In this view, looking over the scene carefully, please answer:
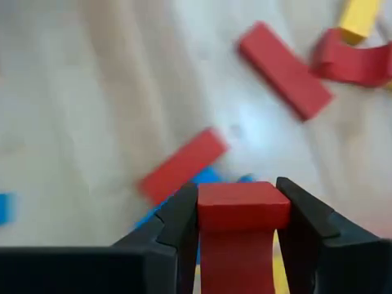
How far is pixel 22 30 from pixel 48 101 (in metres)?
0.073

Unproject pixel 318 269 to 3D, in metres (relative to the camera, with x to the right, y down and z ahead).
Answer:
(0.029, 0.030, 0.062)

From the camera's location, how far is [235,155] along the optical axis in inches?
8.89

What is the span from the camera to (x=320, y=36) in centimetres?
21.8

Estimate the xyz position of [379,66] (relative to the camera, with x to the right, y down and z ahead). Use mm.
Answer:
(148, -65, 207)

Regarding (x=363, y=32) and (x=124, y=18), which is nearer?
(x=363, y=32)

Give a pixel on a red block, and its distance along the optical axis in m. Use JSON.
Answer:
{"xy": [241, 204], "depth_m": 0.079}

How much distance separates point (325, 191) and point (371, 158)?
49 mm

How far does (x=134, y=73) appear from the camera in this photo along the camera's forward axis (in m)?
0.238

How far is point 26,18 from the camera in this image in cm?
24.9

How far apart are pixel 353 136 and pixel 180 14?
0.188m

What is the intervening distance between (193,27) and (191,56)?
0.092ft

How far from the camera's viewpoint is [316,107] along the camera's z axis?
0.212 metres

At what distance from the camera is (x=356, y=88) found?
0.226 metres

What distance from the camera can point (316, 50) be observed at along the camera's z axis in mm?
224

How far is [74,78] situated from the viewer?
24.1 centimetres

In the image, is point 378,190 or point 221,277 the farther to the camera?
point 378,190

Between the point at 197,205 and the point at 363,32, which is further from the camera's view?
the point at 363,32
